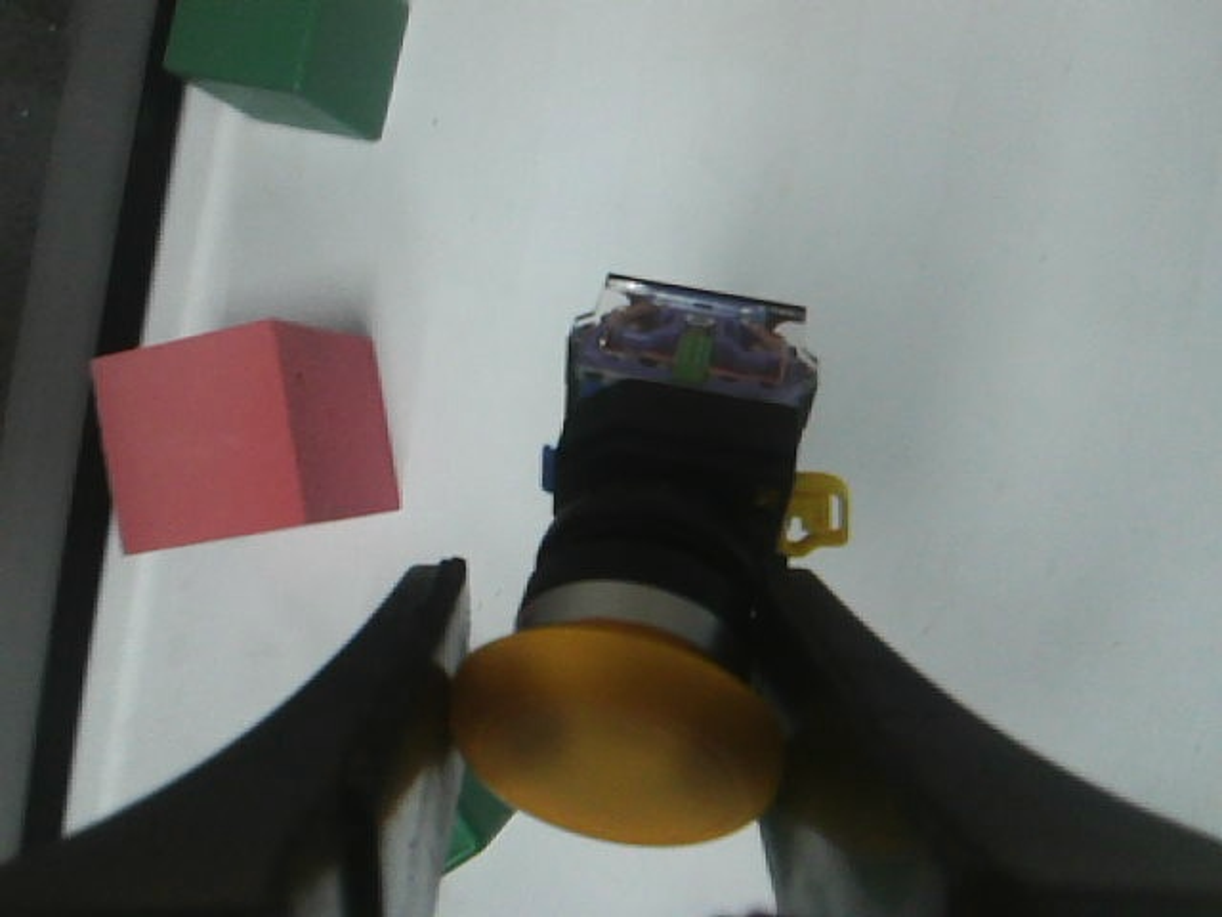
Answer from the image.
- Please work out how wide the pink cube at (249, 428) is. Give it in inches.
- 2.2 in
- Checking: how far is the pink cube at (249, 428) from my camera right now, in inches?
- 10.4 in
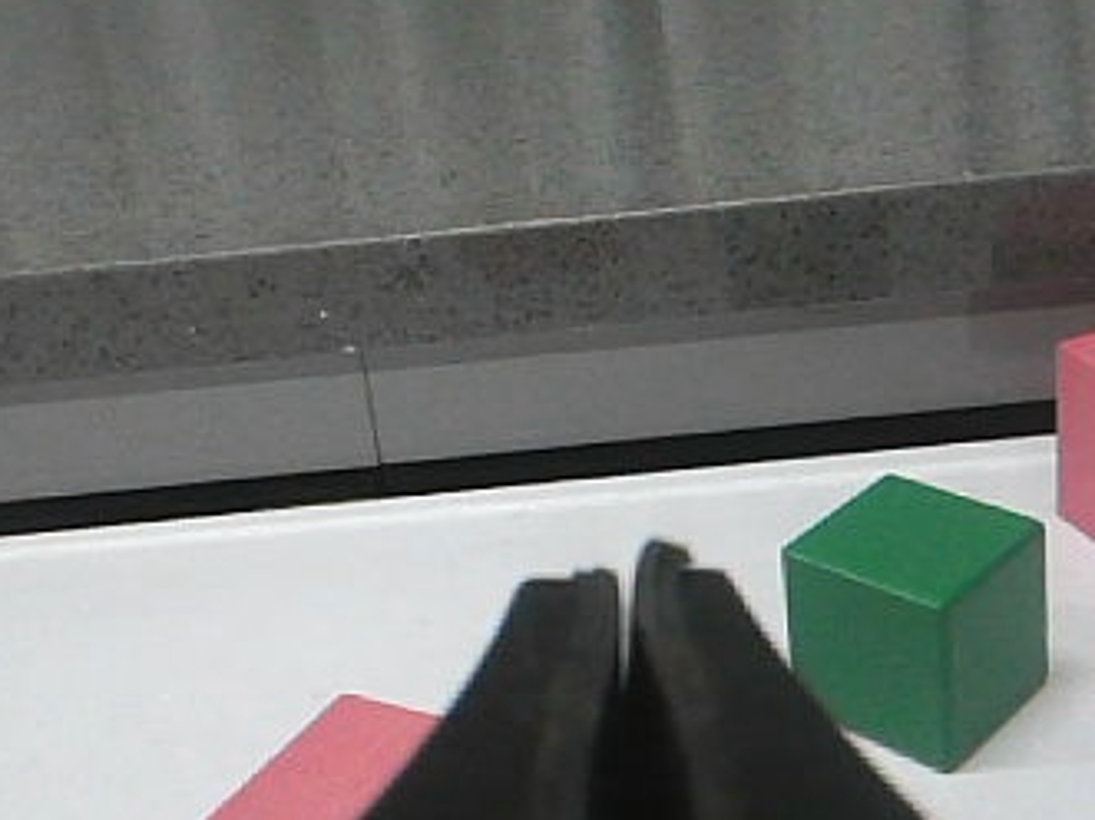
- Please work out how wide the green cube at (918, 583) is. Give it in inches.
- 2.6 in
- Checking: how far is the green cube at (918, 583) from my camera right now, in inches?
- 15.7 in
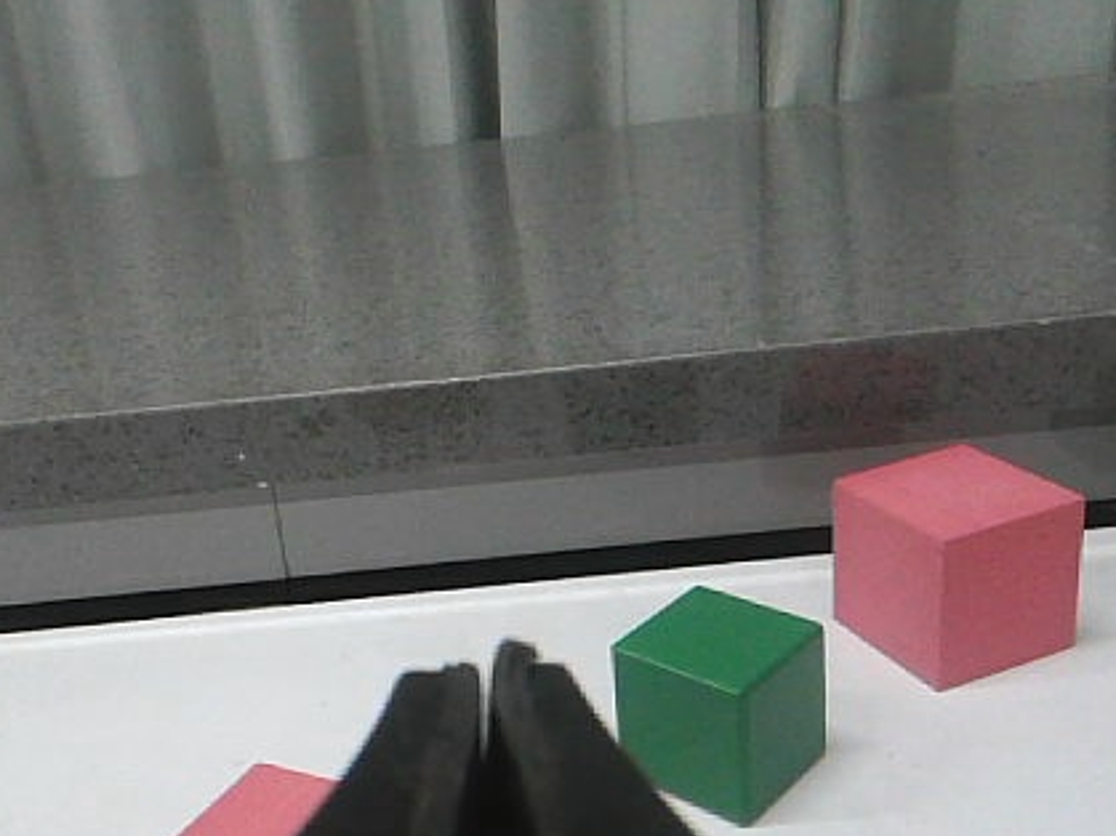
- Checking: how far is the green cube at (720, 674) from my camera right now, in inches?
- 15.6 in
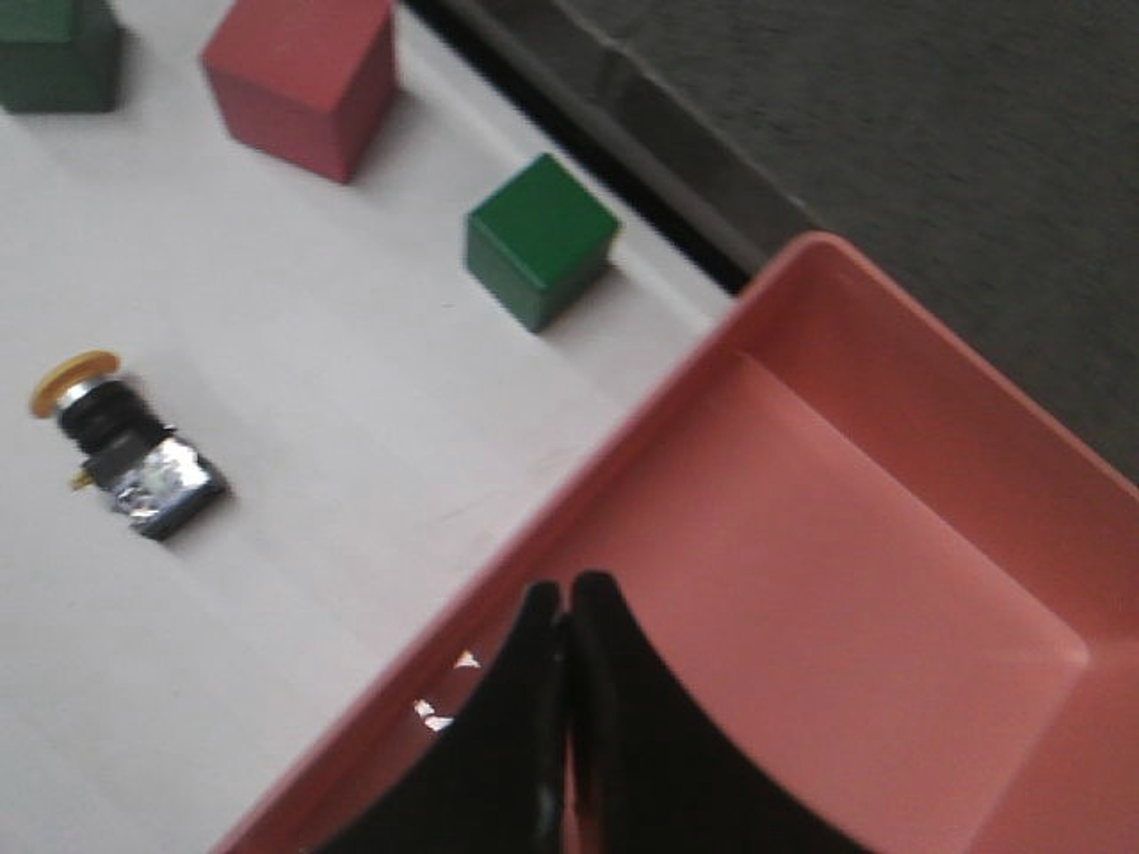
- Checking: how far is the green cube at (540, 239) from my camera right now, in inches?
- 14.6 in
